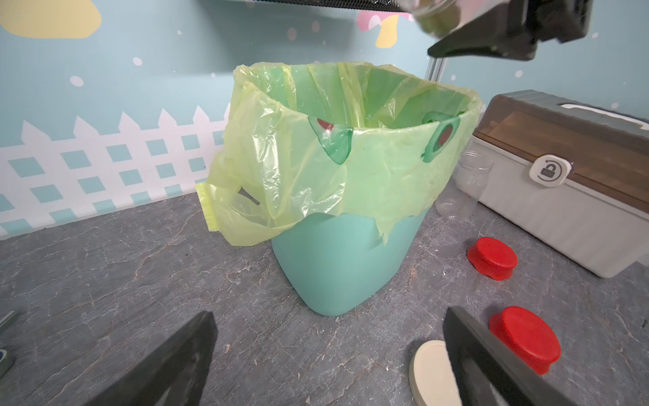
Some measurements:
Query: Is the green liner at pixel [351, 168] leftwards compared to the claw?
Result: Nope.
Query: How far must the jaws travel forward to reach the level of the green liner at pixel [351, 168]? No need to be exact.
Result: 0.08 metres.
